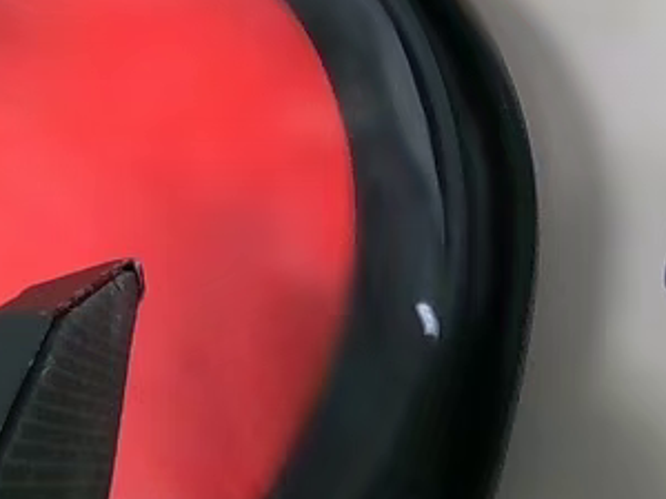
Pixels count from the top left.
the case at [411, 231] distance from lens (m): 0.124
the surface at [74, 453] or the surface at [278, 229] nearer camera: surface at [74, 453]
the surface at [489, 444] distance to camera (m): 0.117
